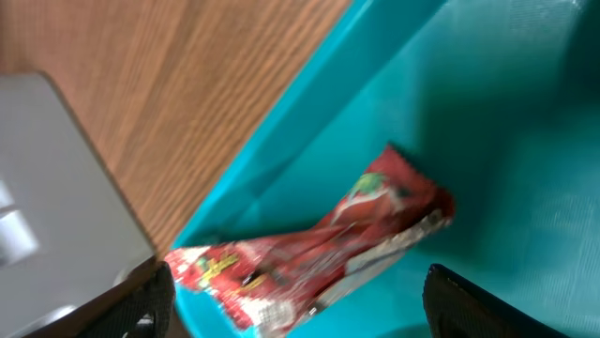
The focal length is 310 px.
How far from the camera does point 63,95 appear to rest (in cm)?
22.7

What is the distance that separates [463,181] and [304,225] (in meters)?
0.069

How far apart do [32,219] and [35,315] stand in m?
0.055

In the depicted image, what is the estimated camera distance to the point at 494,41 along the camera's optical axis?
86mm

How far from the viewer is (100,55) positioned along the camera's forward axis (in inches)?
7.46

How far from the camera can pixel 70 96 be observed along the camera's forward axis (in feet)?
0.729

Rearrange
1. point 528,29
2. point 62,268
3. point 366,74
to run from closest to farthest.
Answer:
point 528,29, point 366,74, point 62,268

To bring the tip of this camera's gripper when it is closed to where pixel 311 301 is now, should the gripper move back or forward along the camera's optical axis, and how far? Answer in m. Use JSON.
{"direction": "forward", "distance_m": 0.018}

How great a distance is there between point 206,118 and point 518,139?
132 millimetres

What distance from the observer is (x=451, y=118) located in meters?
0.097

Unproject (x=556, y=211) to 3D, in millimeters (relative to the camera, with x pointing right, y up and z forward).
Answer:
(77, -13, 89)

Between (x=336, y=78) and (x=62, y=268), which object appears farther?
(x=62, y=268)

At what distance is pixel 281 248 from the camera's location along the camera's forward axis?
4.51 inches

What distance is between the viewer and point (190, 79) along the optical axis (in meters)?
0.155

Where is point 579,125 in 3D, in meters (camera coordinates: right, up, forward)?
(0.076, 0.011, 0.082)

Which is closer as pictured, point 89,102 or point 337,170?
point 337,170

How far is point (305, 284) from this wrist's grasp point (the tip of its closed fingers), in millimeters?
15

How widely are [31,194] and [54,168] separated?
0.074ft

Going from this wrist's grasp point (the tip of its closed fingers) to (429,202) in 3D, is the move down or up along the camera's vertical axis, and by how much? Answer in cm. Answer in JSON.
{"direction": "up", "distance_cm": 2.4}

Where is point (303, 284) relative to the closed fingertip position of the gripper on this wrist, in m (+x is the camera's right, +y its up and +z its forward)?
(0.002, -0.007, 0.014)

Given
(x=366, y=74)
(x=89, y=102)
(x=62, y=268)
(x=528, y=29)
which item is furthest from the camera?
(x=89, y=102)

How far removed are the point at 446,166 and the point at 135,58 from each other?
171 millimetres

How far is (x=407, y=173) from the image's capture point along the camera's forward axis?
100mm

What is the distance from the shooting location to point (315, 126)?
12.0 centimetres

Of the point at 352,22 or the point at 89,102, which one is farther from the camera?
the point at 89,102

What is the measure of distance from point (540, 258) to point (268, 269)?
0.090 metres

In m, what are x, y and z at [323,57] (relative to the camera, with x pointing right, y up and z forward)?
(0.008, 0.033, 0.092)
